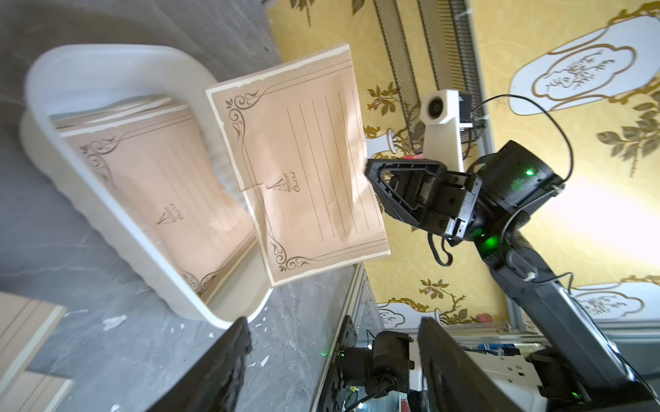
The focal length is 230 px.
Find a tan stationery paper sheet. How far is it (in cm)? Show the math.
Pixel: (287, 110)
Endpoints: (241, 188), (366, 149)
Span in the image = √((366 - 241)² + (188 - 149)²) = 131 px
Real span ≈ 11.3 cm
Distance = focal length × real span / span in the image = 230 × 11.3 / 131 = 19.8 cm
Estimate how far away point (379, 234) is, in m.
0.212
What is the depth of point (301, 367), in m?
0.377
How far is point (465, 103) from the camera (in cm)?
20.7
